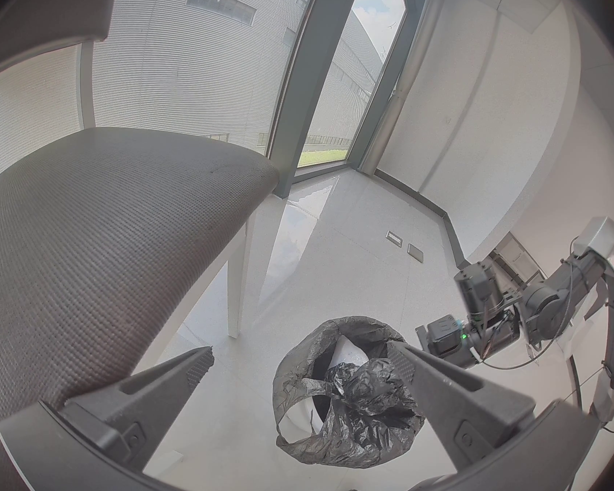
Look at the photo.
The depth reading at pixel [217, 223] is 3.9 in.
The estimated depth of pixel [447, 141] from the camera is 69.3 in.
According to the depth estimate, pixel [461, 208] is 67.5 in from the camera.
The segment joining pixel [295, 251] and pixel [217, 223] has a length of 26.3 in.
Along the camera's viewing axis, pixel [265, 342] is 18.0 in out.
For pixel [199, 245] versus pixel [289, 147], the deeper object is pixel [289, 147].
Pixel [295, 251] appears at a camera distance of 30.2 in.
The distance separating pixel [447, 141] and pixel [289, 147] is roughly 82.5 in.
